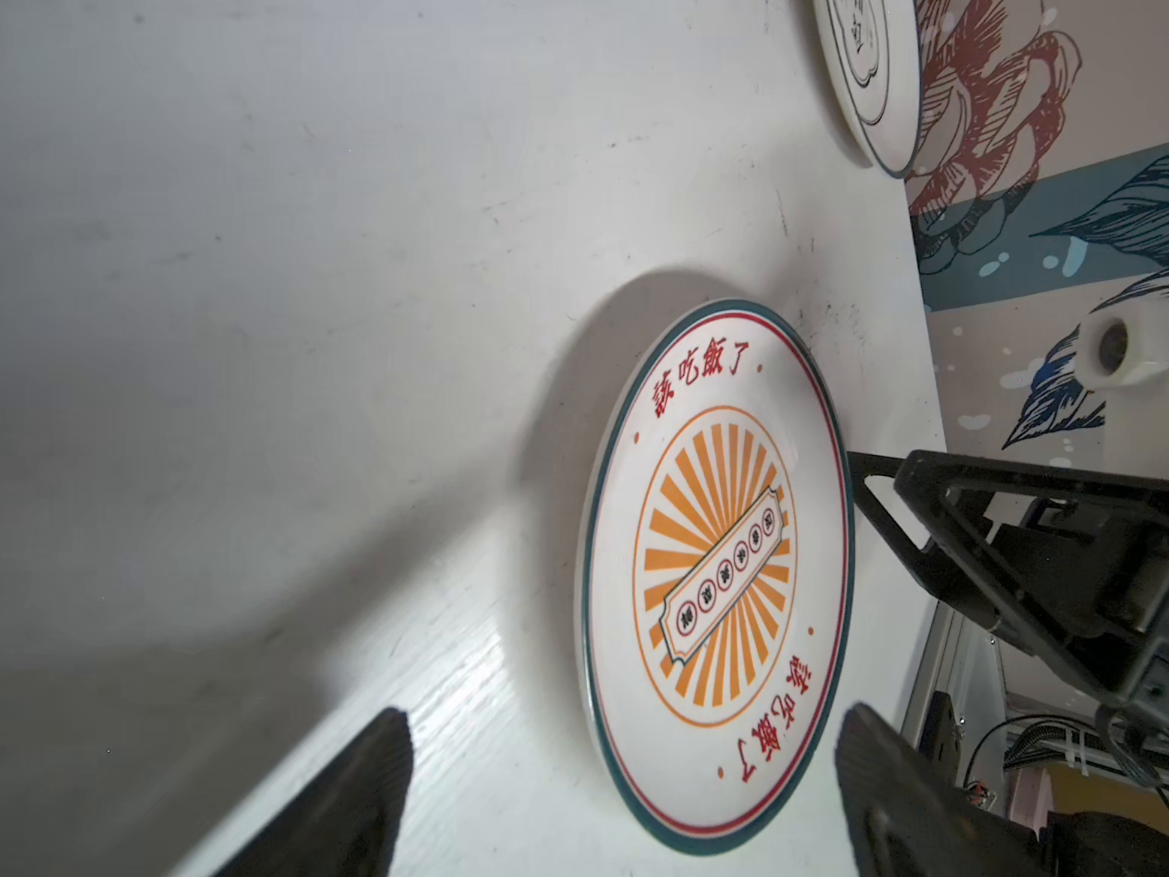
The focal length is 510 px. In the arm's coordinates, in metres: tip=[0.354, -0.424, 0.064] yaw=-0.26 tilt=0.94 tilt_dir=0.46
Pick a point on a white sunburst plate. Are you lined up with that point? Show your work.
White sunburst plate: pixel (718, 539)
Spot straight below the gripper: (482, 671)
Offset right in the picture ~ 0.096 m
Offset up in the picture ~ 0.024 m
Picture right, in the arm's axes = (cos(yaw), sin(yaw)) = (cos(-0.26), sin(-0.26)) = (0.966, -0.257)
Picture up, in the arm's axes = (-sin(yaw), cos(yaw)) = (0.257, 0.966)
Move = offset right * picture right + offset up * picture up = 0.096 * (0.966, -0.257) + 0.024 * (0.257, 0.966) = (0.099, -0.001) m
Goal = tip + move = (0.354, -0.424) + (0.099, -0.001) = (0.453, -0.425) m
Distance to move = sqrt(0.099**2 + (-0.001)**2) = 0.099 m
Lined up (within 0.02 m)? 0.099 >= 0.02, so no
